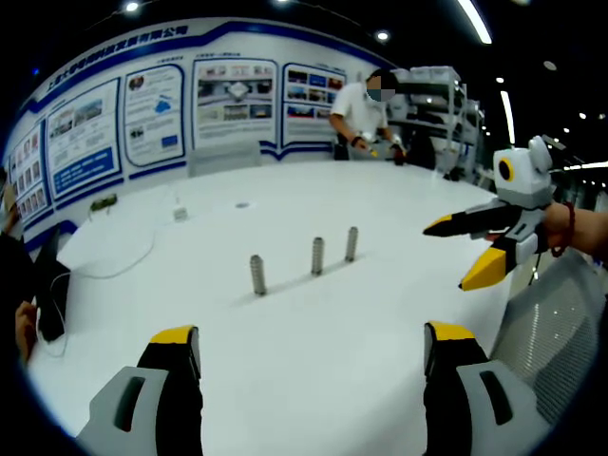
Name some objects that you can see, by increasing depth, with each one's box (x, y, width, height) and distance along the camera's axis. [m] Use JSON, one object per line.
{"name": "metal spring", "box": [250, 255, 17, 40], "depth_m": 0.225}
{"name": "metal spring", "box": [312, 238, 12, 38], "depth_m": 0.267}
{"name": "metal spring", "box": [345, 227, 13, 35], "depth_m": 0.304}
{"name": "small white box", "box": [173, 204, 15, 18], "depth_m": 0.419}
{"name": "white storage bin", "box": [430, 137, 30, 38], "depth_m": 1.686}
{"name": "white storage bin", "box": [391, 68, 19, 15], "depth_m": 1.809}
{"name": "white storage bin", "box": [388, 94, 21, 27], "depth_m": 2.149}

